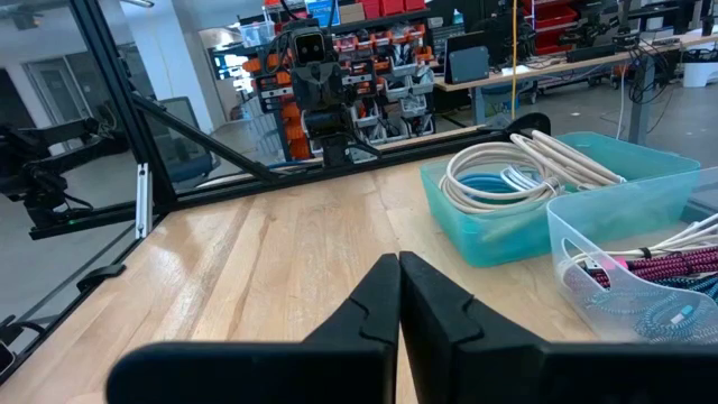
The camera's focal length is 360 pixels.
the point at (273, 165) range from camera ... 33.6 in
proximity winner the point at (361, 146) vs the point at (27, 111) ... The point at (361, 146)
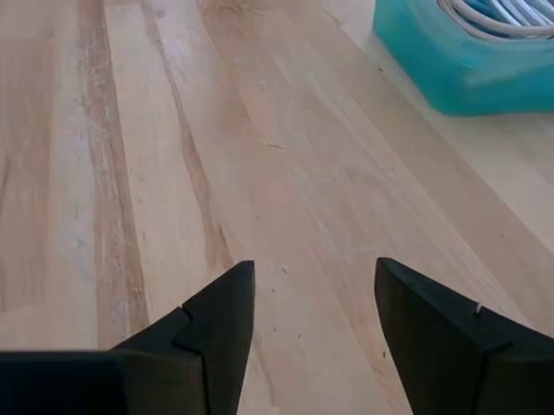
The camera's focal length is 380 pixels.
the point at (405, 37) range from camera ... 13.7 in
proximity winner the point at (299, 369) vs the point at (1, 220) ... The point at (299, 369)
